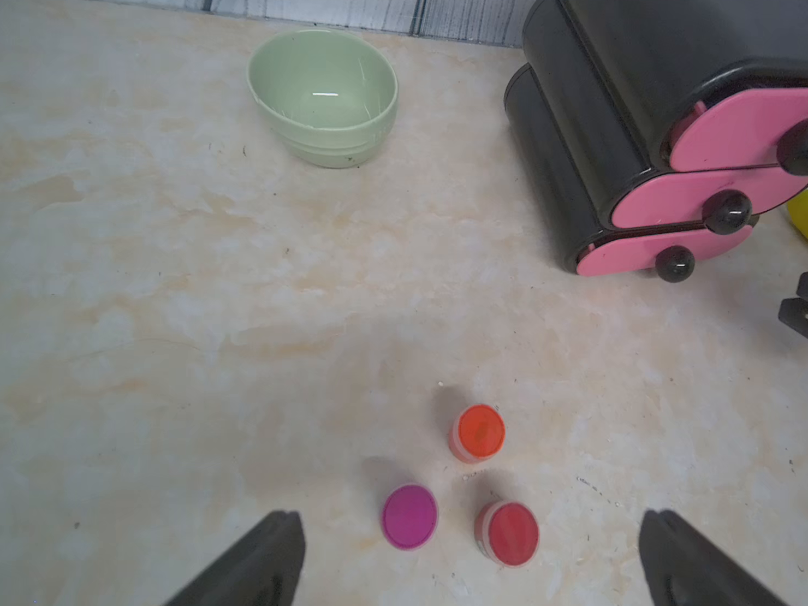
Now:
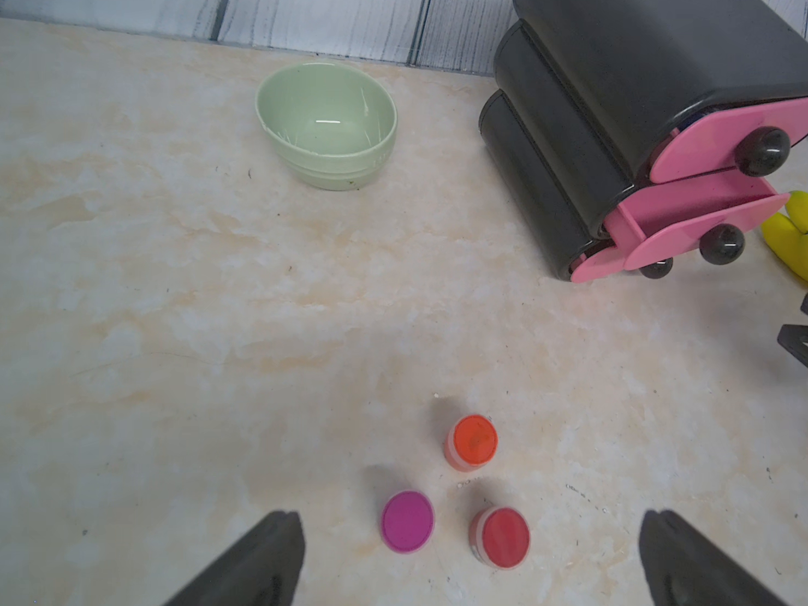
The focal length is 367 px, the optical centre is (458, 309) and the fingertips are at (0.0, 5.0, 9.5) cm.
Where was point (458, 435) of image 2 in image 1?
[463, 425]
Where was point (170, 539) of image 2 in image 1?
[165, 533]
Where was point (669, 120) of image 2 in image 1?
[693, 92]
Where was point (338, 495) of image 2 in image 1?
[338, 488]
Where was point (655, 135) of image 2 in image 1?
[675, 108]
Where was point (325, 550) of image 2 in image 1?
[324, 544]
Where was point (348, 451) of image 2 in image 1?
[348, 442]
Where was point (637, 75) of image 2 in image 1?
[661, 42]
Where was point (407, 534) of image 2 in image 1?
[409, 530]
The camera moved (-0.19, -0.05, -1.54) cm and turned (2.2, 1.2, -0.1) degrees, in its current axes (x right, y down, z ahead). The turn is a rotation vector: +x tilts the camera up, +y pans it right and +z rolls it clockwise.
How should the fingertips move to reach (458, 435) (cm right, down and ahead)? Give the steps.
In image 1: (463, 425)
Lens distortion: small
Without the rotation = (463, 425) rotated by (-2.2, -1.2, 0.1) degrees = (455, 441)
Parallax in y = 441 - 435 = 6 px, too small to triangulate
Estimated depth ~ 24.2 cm
Right of the camera ~ 0.0 cm
Down from the camera ~ 7.7 cm
From the fingertips = (right, down, depth) - fingertips = (0.0, 7.7, 24.2) - (0.0, 5.0, 9.5) = (0.0, 2.7, 14.7) cm
Between the fingers? no
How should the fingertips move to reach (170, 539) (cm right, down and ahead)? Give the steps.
In image 1: (165, 533)
Lens distortion: small
Without the rotation = (165, 533) rotated by (-2.2, -1.2, 0.1) degrees = (144, 556)
Parallax in x = 144 - 170 = -26 px
Pixels from centre = 144 - 458 = -314 px
Depth = (focal length * move right - pixels from centre * move ahead) / parallax = (367 * (-0.19) - (-314) * (-1.54)) / (-26) = (-69.73 - 483.56) / (-26) = -553.29 / (-26) = 21.3 cm
Right of the camera ~ -16.8 cm
Down from the camera ~ 12.5 cm
From the fingertips = (right, down, depth) - fingertips = (-16.8, 12.5, 21.3) - (0.0, 5.0, 9.5) = (-16.8, 7.5, 11.8) cm
Between the fingers? no
